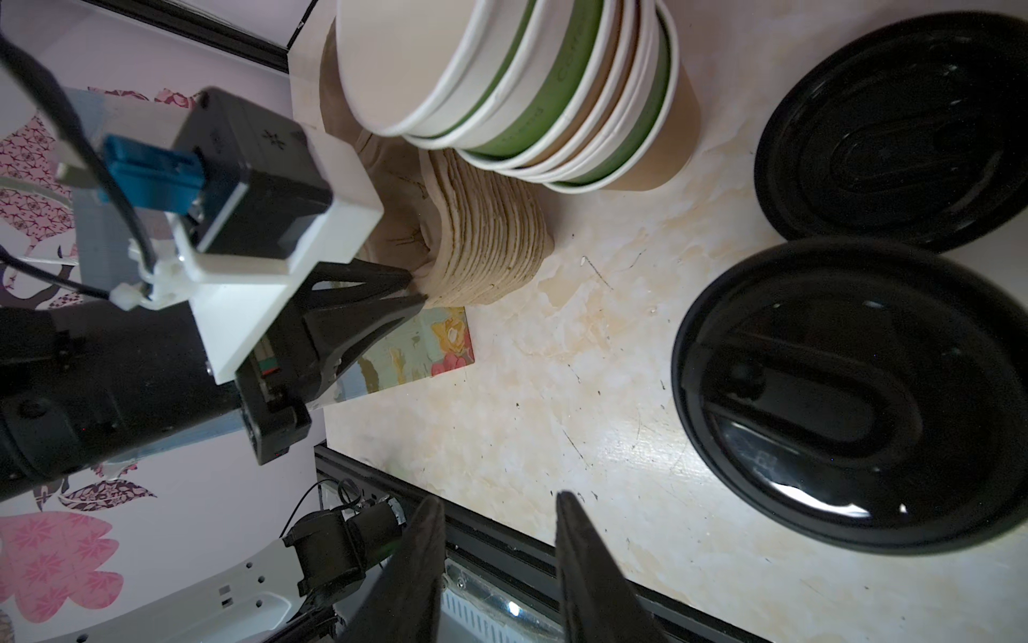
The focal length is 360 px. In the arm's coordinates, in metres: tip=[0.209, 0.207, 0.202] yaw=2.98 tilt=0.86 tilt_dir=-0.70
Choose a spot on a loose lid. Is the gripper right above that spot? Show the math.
Loose lid: at (902, 127)
Where the gripper would land: (713, 381)
Gap right in the image ≈ 0.075 m
Gap up in the image ≈ 0.121 m
Image right, in the arm's axes = (cos(yaw), sin(yaw)) = (cos(2.98), sin(2.98)) = (-0.987, 0.161)
Image up, in the arm's axes = (-sin(yaw), cos(yaw)) = (-0.161, -0.987)
Move = gap right * image right + gap up * image up = 0.075 * (-0.987, 0.161) + 0.121 * (-0.161, -0.987) = (-0.094, -0.107) m
New position = tip + move = (0.209, 0.207) + (-0.094, -0.107) = (0.115, 0.100) m
Length of the move = sqrt((-0.094)^2 + (-0.107)^2) = 0.142 m
Lined up (within 0.02 m)? 0.142 >= 0.02, so no
